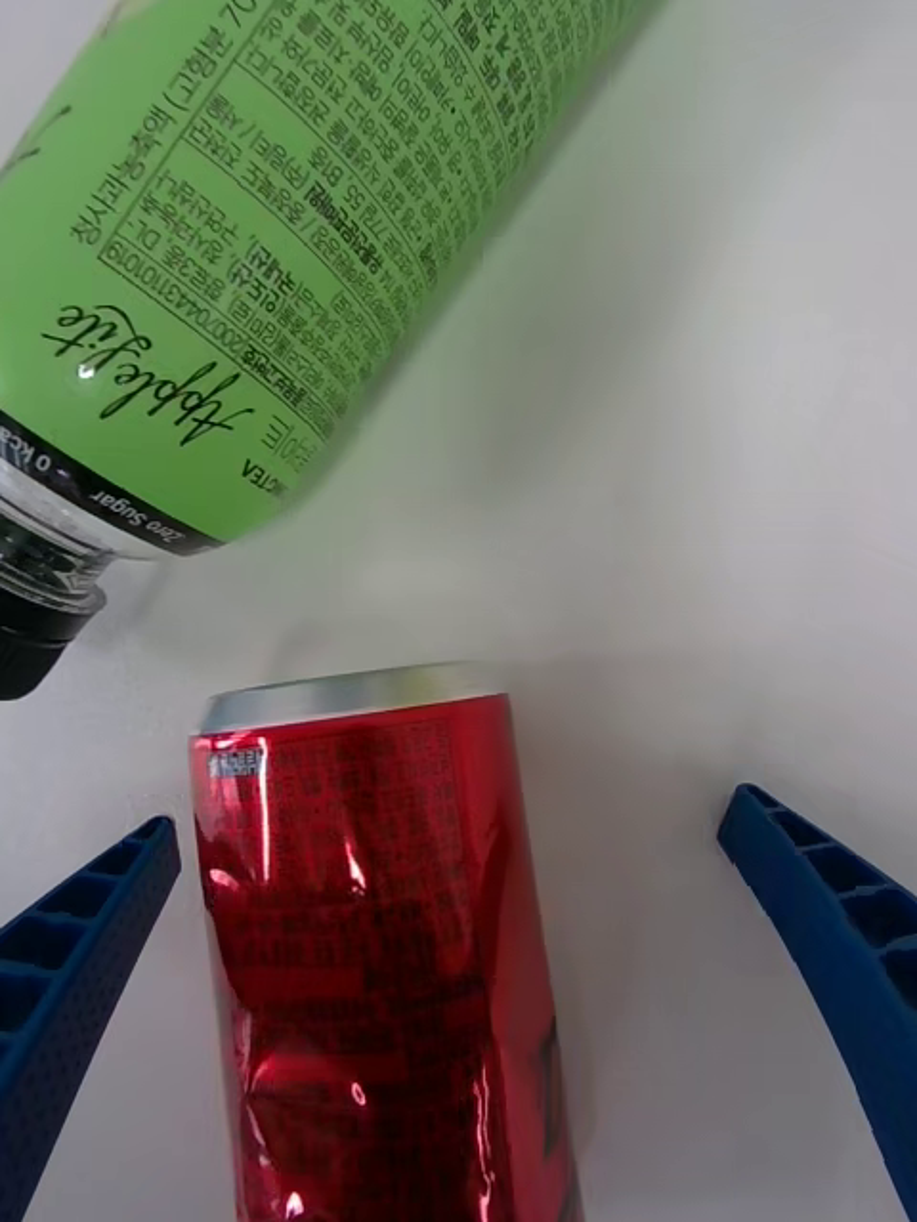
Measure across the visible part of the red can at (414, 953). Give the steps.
Actual span: about 5.0 cm
Opposite edges: (218, 975), (543, 939)
Span in the image = sqrt((543 - 218)^2 + (975 - 939)^2) = 327 px
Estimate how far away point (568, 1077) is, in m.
0.14
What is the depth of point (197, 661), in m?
0.16
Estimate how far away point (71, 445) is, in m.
0.10
